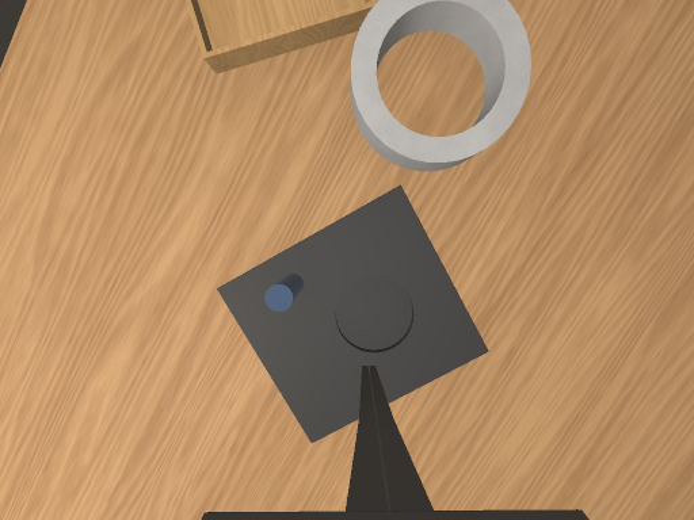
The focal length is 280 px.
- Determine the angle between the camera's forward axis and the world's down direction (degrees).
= 6
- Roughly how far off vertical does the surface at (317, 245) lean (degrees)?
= 90
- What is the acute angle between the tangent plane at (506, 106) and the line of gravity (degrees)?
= 90
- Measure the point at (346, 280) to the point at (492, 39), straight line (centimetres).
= 17
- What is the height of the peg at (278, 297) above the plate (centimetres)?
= 4
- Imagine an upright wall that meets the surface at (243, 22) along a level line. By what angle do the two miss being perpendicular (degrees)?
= 0
